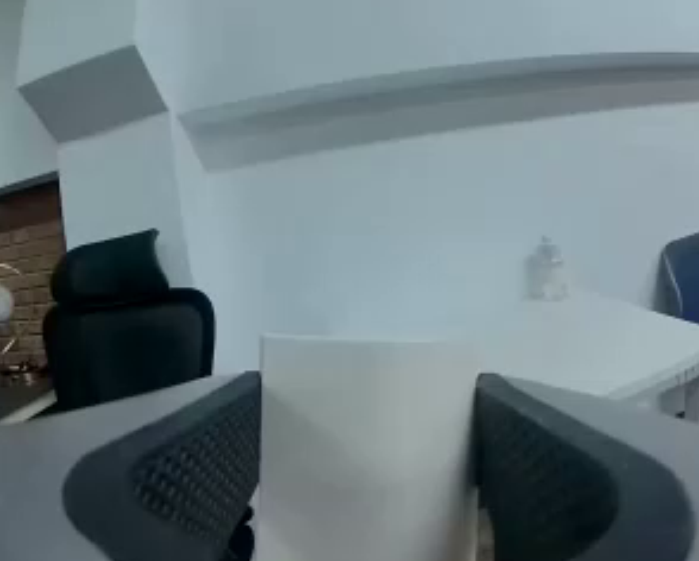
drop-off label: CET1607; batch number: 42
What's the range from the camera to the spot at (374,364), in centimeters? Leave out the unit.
9.4
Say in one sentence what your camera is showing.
Two dark gripper fingers are on either side of a plain white object, with office furniture and a pale wall behind it.
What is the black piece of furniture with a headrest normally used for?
It is a chair, used for sitting on.
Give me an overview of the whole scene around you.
You are in a room with pale walls, and a long ledge runs across the wall ahead. A black chair with a headrest is on the left near a patch of brick, while a white table with a small clear item on it and part of a blue chair are on the right. Close to you, a plain white object sits between two dark textured gripper fingers.
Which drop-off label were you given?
CET1607
